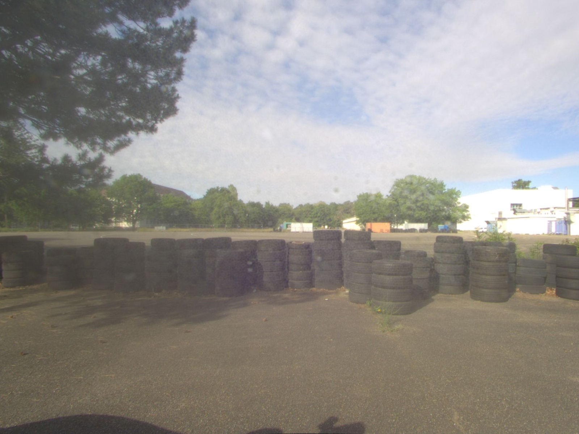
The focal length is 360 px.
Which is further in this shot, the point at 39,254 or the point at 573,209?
the point at 573,209

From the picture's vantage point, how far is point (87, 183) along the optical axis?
11554 mm

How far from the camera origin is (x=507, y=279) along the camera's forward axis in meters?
6.59

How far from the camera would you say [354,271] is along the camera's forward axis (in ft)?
21.3

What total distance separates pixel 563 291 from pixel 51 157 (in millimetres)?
14462

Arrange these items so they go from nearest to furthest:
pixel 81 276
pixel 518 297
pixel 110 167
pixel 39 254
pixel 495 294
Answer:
pixel 495 294
pixel 518 297
pixel 81 276
pixel 39 254
pixel 110 167

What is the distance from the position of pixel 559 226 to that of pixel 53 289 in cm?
8528

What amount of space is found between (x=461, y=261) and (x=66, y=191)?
11314 millimetres

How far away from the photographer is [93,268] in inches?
350

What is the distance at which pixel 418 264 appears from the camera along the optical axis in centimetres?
682

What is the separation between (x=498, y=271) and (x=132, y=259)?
7.67 meters

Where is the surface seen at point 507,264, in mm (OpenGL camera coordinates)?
(4212, -886, -6628)

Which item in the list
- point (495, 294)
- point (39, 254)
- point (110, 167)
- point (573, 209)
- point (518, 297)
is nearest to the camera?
point (495, 294)

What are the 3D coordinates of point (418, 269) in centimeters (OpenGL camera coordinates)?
(253, -98, -679)

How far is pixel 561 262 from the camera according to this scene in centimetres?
734

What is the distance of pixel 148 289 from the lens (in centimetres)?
820

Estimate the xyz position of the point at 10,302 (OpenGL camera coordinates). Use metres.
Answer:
(-5.25, -1.57, -6.96)

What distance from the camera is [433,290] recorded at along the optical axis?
7693 millimetres

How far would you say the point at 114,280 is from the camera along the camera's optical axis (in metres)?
8.51

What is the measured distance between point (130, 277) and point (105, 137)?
4.06 m

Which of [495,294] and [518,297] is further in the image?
[518,297]

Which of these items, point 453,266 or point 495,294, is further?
point 453,266

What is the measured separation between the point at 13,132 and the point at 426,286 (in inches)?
523
